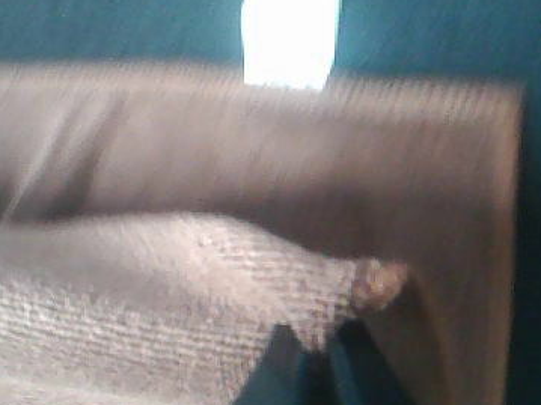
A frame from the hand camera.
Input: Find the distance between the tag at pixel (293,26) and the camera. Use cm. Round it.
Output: Approximately 22 centimetres.
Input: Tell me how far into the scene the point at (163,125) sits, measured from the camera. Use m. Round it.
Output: Approximately 0.24 metres.
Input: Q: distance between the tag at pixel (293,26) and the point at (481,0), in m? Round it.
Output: Approximately 0.05 metres.
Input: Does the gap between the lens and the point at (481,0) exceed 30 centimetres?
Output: Nope.
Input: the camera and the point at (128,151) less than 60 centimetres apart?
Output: Yep.
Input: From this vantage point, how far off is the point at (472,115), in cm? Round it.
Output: Approximately 19 centimetres.
